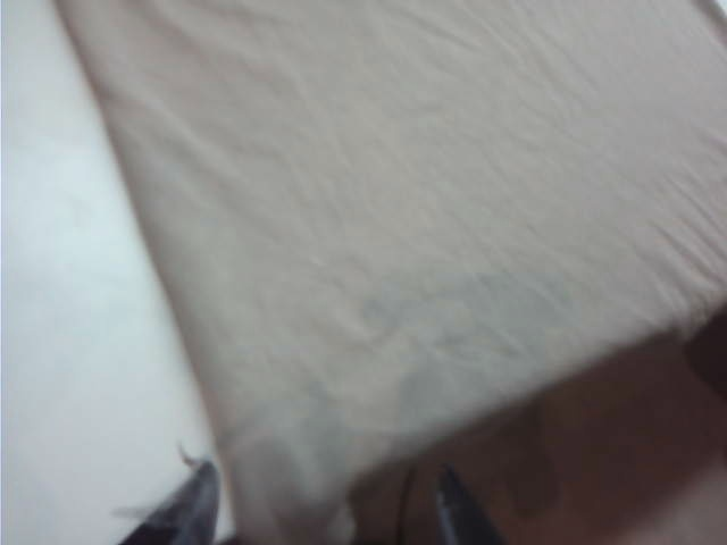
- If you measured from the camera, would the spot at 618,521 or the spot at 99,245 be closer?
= spot at 99,245
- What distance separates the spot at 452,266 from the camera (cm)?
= 22.3
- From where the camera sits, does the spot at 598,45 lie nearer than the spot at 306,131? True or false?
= false
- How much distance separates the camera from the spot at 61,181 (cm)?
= 17.4
